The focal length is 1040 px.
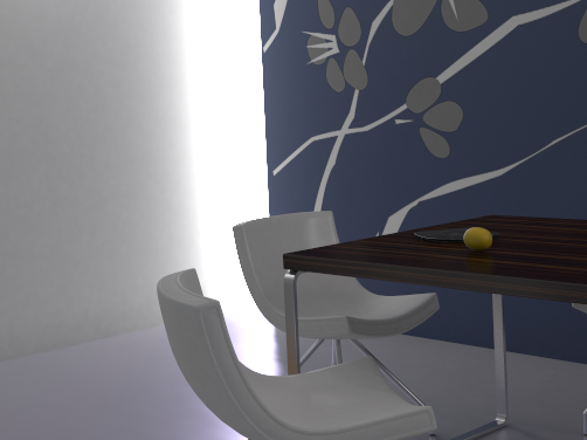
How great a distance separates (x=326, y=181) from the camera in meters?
5.81

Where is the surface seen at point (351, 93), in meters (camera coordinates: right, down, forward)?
(0.31, -0.69, 5.61)

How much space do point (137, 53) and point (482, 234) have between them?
3.20 m

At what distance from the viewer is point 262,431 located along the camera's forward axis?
94.5 inches

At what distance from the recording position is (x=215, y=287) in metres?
6.27

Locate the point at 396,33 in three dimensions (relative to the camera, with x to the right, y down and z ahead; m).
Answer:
(0.53, -0.96, 5.36)

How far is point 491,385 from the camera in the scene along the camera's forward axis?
4.56m

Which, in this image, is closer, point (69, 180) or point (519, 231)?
point (519, 231)

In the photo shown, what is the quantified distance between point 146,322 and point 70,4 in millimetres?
1832

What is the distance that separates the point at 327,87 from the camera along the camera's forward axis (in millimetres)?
5720

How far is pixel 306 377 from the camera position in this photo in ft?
9.49

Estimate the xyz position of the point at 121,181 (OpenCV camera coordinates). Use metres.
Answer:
(-0.96, -0.21, 5.71)

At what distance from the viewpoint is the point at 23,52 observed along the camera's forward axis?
5207mm

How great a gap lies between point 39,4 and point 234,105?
1491 mm

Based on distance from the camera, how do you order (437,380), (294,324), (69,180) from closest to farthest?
(294,324) < (437,380) < (69,180)

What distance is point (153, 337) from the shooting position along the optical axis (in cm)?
567

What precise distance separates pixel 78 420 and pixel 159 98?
2.25 m

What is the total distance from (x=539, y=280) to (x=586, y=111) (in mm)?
2329

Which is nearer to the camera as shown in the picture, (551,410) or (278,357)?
(551,410)

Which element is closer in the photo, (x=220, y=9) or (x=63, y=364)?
(x=63, y=364)

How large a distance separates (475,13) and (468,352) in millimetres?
1629

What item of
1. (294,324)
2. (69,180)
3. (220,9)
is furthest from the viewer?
(220,9)

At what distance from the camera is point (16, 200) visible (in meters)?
5.23
